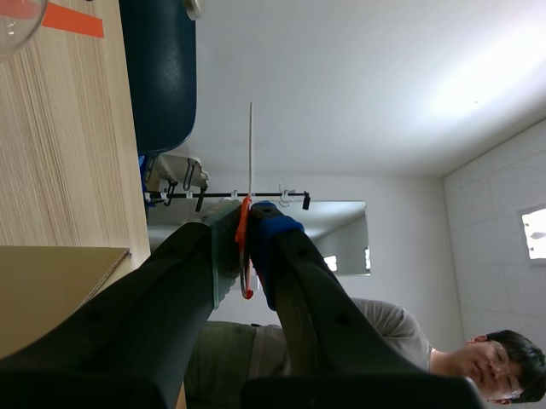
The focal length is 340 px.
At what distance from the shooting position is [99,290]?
15.0 cm

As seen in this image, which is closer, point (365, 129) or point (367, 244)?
point (365, 129)

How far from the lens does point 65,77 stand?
11.92 inches

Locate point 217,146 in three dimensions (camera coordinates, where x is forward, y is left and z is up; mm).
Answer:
(2064, 377, 349)

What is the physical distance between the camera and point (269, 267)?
97 millimetres

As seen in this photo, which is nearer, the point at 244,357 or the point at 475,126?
the point at 244,357

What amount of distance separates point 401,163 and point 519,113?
77.4 cm

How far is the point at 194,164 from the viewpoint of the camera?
2058 millimetres

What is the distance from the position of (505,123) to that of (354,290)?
4.705 feet

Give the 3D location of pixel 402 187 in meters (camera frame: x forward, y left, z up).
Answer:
(2.606, -0.969, 0.122)

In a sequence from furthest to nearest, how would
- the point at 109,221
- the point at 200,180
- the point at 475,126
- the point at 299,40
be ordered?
the point at 200,180 > the point at 475,126 > the point at 299,40 > the point at 109,221

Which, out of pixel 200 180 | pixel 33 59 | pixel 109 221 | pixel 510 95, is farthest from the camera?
pixel 200 180

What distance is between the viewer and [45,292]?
142 millimetres

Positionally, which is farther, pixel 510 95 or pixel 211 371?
pixel 510 95

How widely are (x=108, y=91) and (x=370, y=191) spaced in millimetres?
2388

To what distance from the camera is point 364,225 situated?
8.448 ft

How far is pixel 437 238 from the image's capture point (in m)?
2.528

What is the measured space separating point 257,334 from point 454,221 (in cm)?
197.8

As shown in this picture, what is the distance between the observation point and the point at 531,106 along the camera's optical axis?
163.9 centimetres

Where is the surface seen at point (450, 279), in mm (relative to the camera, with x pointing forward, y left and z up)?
(2460, -1281, -575)

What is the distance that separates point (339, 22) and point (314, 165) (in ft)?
4.340

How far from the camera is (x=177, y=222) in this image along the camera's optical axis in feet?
8.058

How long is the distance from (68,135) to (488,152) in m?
2.412
